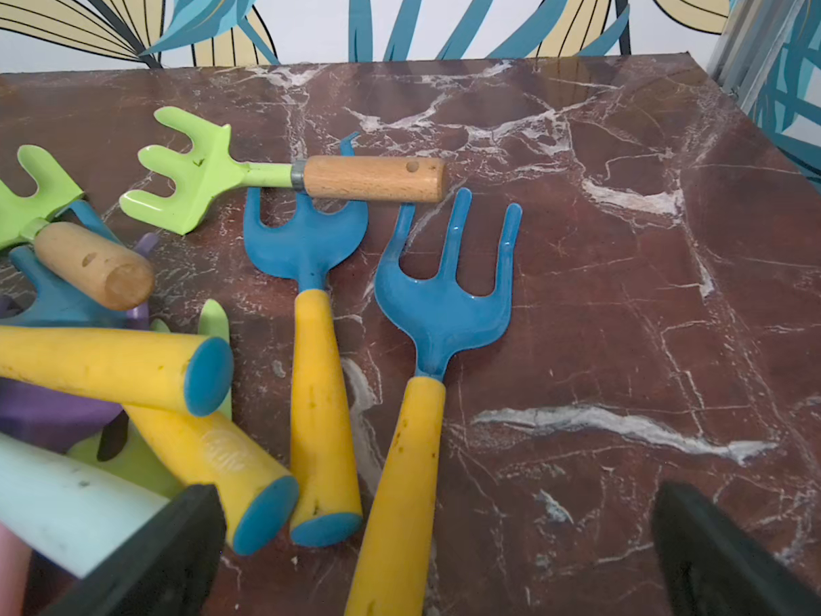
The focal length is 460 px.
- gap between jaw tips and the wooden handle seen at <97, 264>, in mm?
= 173
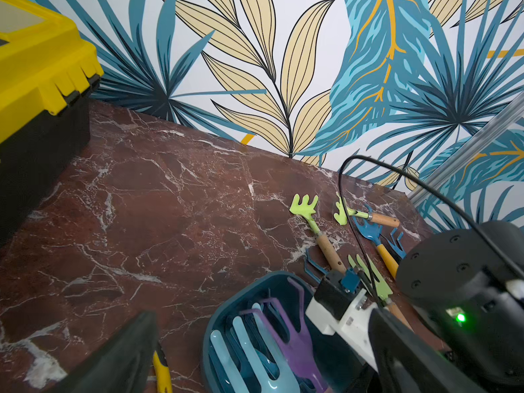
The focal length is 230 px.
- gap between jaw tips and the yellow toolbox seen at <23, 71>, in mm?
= 307
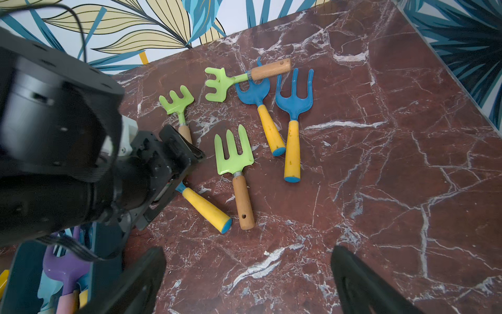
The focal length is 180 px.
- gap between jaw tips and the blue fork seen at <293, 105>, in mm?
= 293
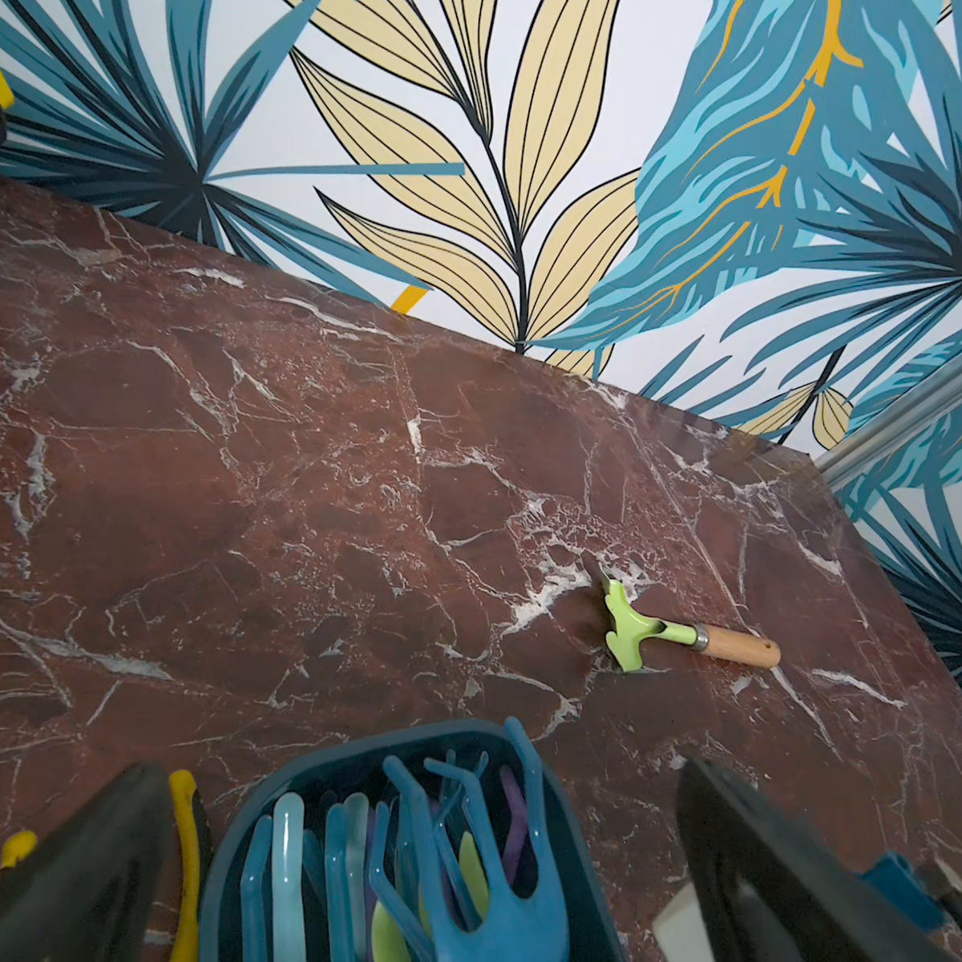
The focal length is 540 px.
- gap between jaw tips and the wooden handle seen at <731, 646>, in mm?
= 435
